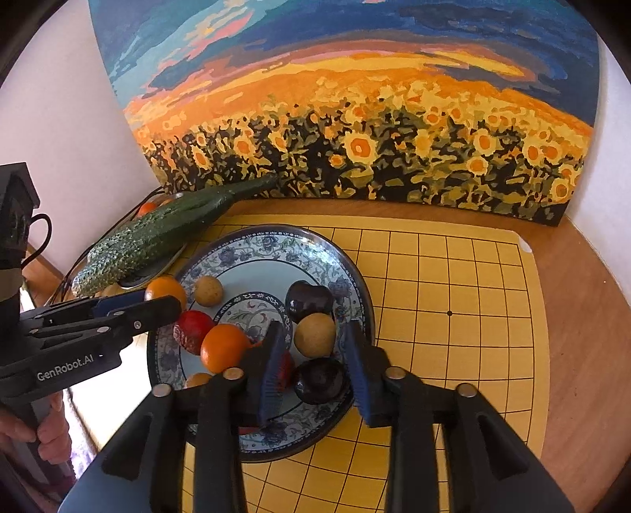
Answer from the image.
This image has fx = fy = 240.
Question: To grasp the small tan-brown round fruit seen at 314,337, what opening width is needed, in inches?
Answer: 0.9 inches

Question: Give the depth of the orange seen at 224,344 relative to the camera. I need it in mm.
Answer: 131 millimetres

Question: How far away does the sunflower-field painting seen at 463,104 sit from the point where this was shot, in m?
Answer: 0.122 metres

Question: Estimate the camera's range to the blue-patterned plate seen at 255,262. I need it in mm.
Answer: 194 millimetres

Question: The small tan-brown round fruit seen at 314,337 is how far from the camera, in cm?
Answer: 12.2 centimetres

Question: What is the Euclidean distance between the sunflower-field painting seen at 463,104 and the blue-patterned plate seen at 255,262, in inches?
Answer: 8.1 inches

